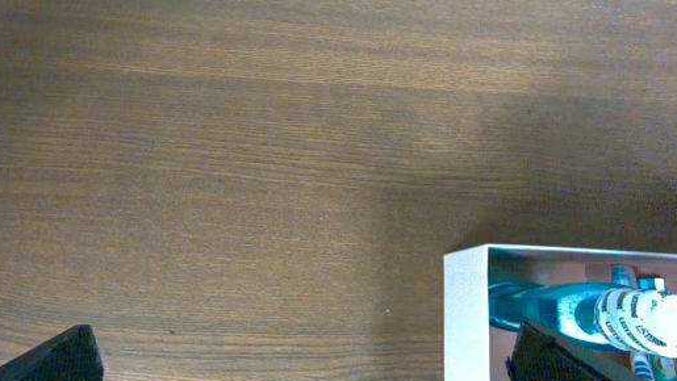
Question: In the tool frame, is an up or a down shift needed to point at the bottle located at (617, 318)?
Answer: down

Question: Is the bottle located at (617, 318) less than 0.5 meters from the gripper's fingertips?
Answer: yes

